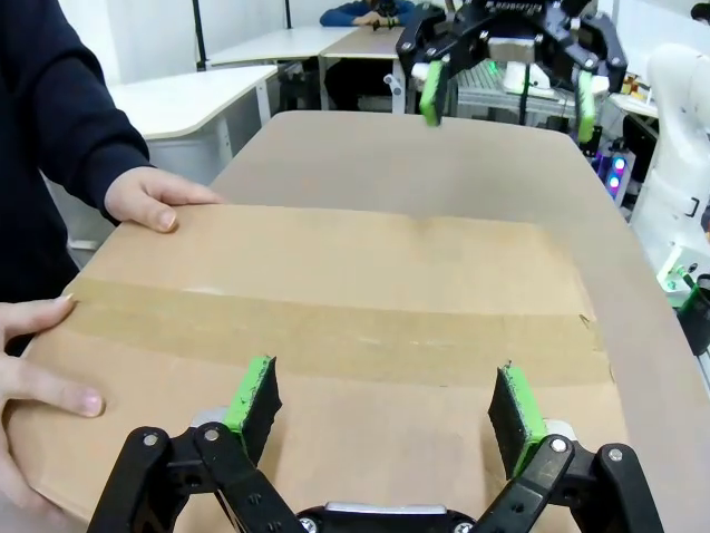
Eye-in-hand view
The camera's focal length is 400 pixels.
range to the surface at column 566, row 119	152 cm
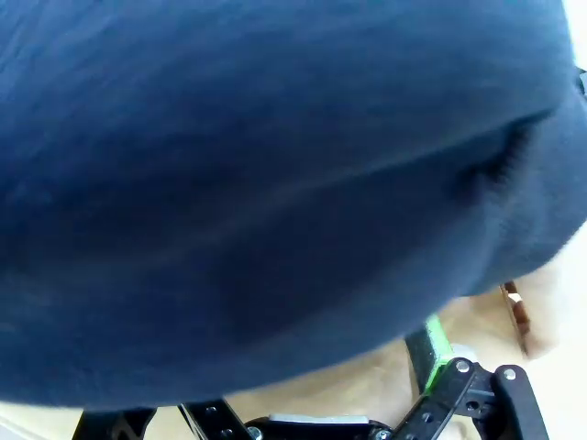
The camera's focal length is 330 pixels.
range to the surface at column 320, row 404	22 cm
